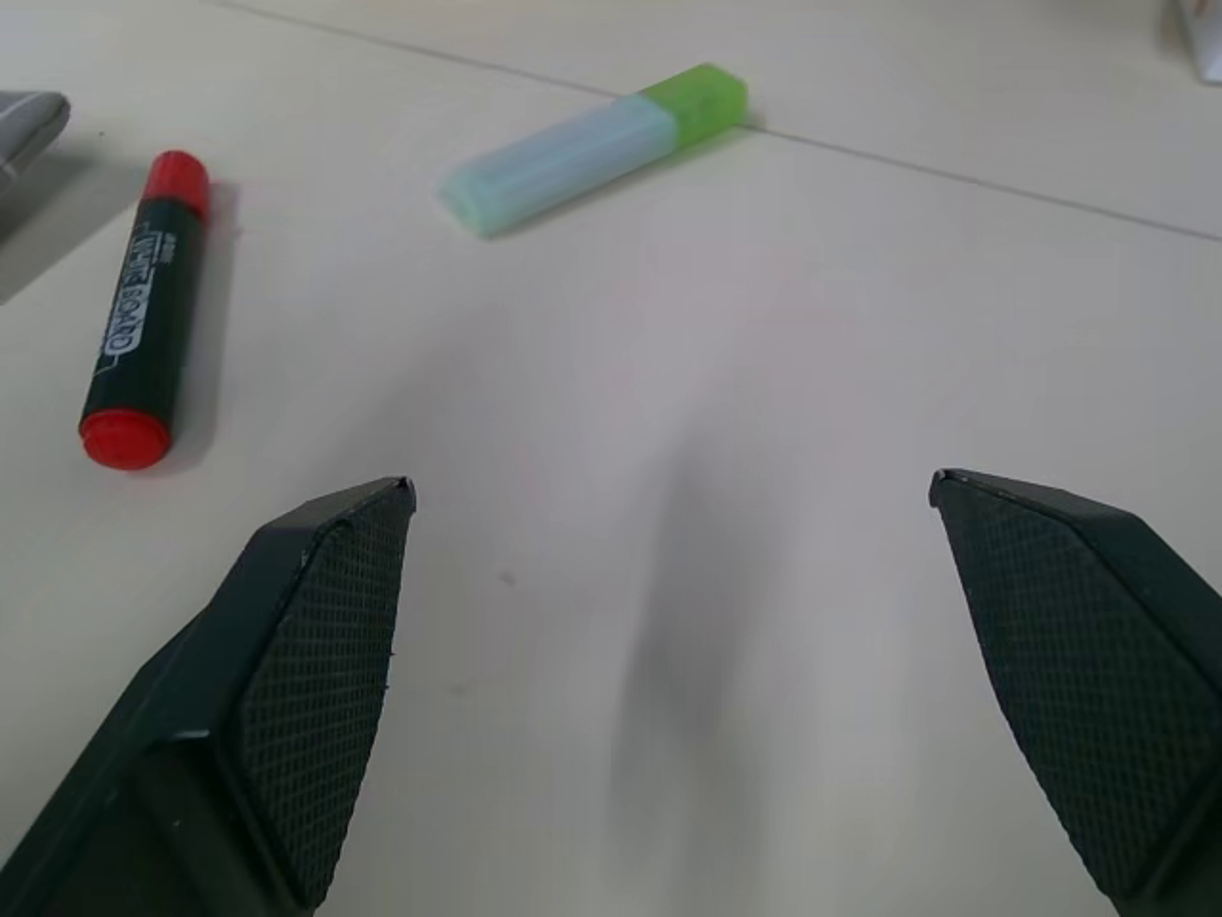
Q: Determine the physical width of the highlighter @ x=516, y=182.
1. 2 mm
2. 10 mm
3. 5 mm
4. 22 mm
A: 4
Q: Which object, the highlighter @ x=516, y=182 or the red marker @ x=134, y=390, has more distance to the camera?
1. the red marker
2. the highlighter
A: 2
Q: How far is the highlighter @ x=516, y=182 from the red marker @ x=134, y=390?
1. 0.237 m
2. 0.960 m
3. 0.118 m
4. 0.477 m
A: 3
